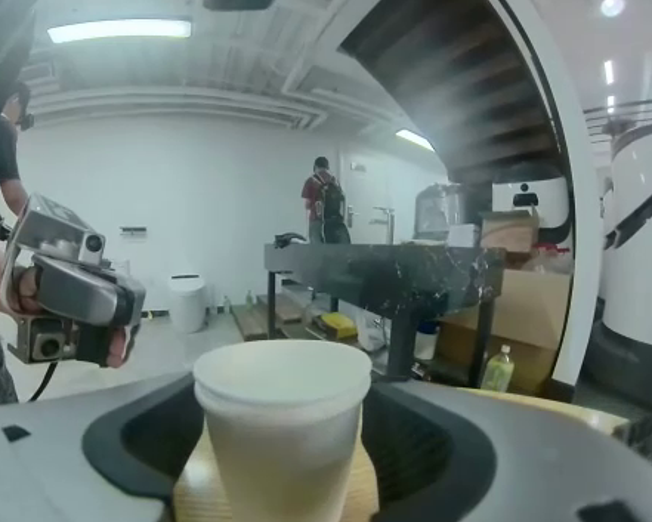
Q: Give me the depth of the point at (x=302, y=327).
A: 1295 mm.
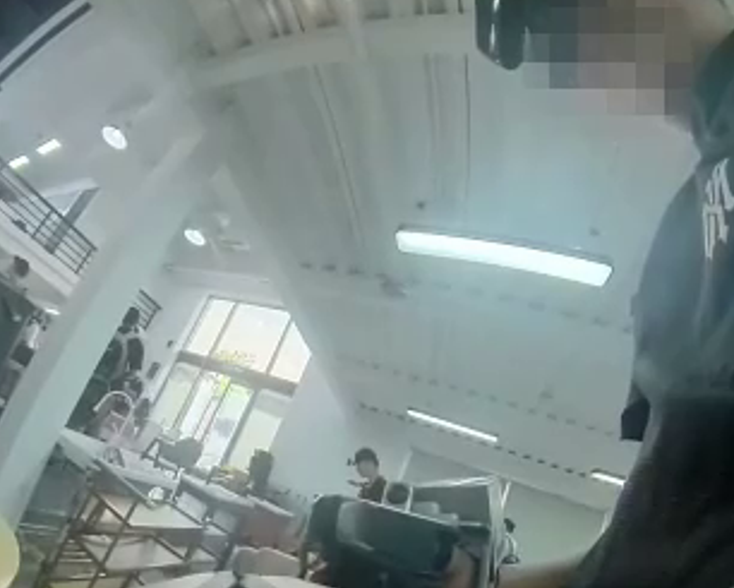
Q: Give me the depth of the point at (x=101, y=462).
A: 1063 mm.
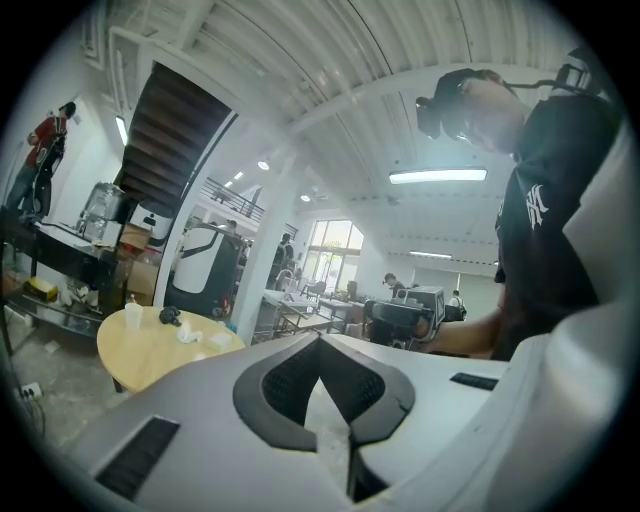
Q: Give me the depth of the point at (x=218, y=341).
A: 494 mm.
